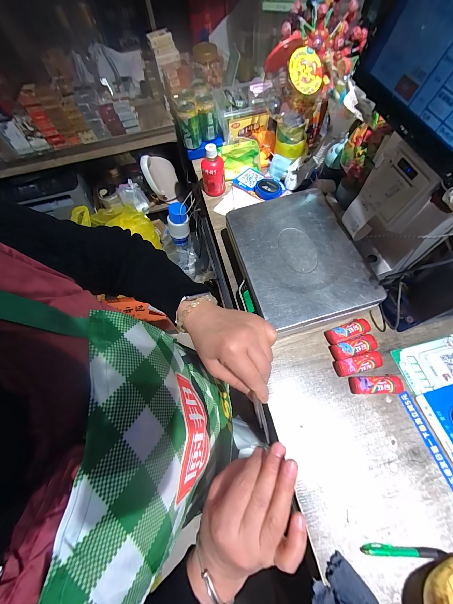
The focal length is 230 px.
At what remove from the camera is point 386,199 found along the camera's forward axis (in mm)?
441

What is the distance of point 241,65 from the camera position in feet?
3.292

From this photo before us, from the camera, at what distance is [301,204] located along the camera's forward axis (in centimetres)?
60.5

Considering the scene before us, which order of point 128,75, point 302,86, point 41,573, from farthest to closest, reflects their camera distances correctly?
point 128,75 > point 302,86 > point 41,573

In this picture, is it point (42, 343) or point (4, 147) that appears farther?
point (4, 147)

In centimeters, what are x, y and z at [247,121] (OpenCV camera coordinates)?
(7.1, -61.3, 79.2)

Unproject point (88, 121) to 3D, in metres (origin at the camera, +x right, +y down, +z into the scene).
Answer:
(-0.519, -0.680, 0.880)

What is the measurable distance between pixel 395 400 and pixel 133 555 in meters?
0.529

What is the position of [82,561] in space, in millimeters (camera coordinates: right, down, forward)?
(-88, 159, 143)

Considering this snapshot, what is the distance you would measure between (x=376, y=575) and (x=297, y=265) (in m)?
0.560

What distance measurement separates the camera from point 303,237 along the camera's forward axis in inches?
22.01

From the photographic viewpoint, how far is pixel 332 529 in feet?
1.347

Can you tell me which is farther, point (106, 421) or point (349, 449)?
point (349, 449)

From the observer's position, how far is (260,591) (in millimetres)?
1089

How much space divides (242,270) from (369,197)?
29.7 cm

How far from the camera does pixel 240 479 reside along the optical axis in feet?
0.753

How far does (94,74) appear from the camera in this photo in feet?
2.986

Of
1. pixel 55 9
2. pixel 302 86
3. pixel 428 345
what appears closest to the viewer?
pixel 428 345

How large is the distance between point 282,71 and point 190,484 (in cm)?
101.6

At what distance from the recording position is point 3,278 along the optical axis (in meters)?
0.173

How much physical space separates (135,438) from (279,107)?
986 mm

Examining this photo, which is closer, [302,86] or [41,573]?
[41,573]

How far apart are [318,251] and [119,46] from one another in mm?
1351
